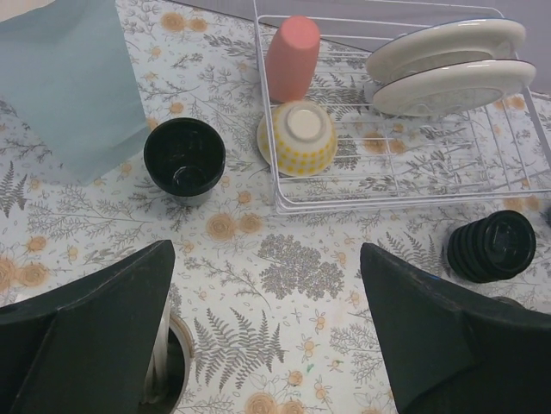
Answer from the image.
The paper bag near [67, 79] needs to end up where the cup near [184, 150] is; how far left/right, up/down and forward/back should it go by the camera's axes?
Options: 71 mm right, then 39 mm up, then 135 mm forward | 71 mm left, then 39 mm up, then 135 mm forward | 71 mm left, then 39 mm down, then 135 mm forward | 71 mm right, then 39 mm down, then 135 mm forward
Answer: 71 mm right, then 39 mm down, then 135 mm forward
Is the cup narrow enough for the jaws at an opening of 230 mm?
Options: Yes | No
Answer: Yes
